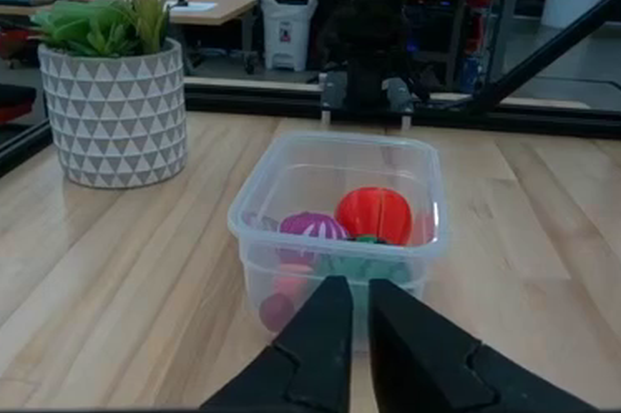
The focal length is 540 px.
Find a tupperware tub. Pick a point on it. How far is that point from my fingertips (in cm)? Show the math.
Where the fingertips would meet: pixel (360, 309), depth ≈ 11.0 cm
Tupperware tub: pixel (316, 163), depth ≈ 44.4 cm
Ahead = object depth - fingertip depth = 44.4 - 11.0 = 33.4 cm
Right of the fingertips ≈ -0.6 cm
Down from the fingertips ≈ -6.2 cm
Total distance = sqrt(ahead^2 + right^2 + down^2) = sqrt(33.4^2 + (-0.6)^2 + (-6.2)^2) = 34.0 cm
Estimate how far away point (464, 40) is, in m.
3.399
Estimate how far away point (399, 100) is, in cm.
72.8
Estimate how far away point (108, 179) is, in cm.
52.3
